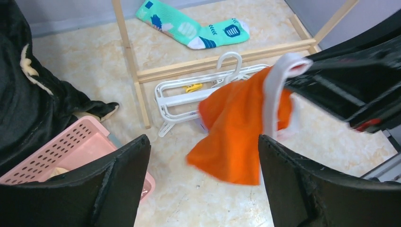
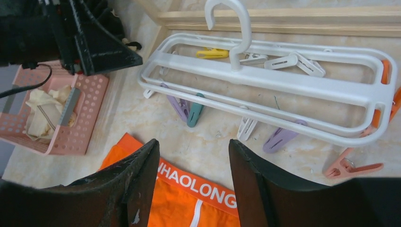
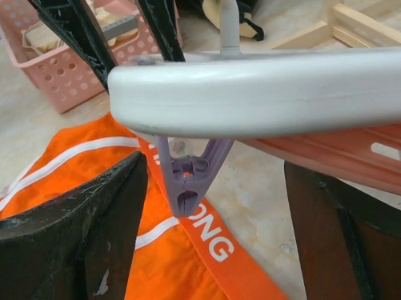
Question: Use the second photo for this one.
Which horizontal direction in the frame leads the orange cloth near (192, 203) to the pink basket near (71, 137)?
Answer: Left.

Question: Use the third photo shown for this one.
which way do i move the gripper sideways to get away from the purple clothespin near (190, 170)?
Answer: Right.

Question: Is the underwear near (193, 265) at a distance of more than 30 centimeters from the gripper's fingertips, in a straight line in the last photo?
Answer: No.

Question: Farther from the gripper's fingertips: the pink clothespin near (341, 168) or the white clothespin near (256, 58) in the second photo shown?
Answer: The white clothespin.

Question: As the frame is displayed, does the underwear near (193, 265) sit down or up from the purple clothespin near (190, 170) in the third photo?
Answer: Down.

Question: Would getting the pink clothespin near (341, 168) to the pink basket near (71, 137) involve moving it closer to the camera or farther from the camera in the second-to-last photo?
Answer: Farther.

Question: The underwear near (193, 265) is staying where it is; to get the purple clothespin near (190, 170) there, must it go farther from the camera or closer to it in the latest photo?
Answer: Farther.

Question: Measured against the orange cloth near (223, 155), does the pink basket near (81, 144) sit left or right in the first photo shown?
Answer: Left.

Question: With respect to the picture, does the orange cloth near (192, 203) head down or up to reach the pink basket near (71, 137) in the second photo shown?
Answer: Up.

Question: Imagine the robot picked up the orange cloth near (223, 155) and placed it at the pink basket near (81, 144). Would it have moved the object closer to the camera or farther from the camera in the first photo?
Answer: Farther.

